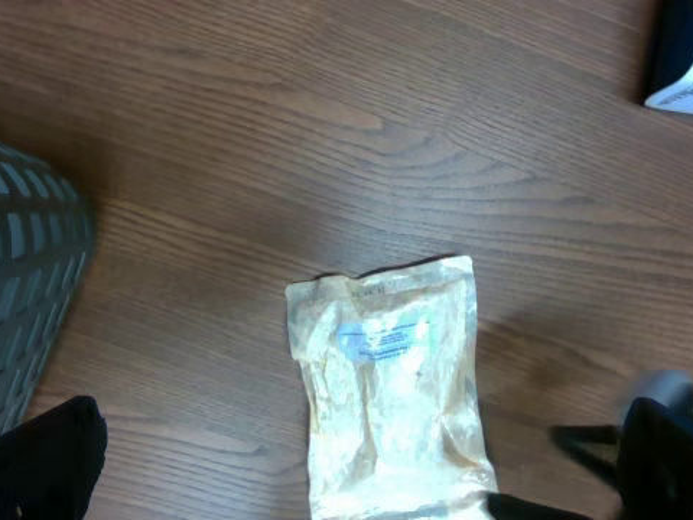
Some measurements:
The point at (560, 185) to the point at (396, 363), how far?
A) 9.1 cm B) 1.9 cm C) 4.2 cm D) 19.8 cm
D

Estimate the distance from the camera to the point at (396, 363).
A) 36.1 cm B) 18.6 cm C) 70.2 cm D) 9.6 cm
A

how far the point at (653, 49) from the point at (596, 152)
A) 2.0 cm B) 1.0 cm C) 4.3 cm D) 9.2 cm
D

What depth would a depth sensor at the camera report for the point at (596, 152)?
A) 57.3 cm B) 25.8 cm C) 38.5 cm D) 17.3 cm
C

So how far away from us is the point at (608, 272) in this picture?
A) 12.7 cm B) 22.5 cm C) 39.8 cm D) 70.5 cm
C

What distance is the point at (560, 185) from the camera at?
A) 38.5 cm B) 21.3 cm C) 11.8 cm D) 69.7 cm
A

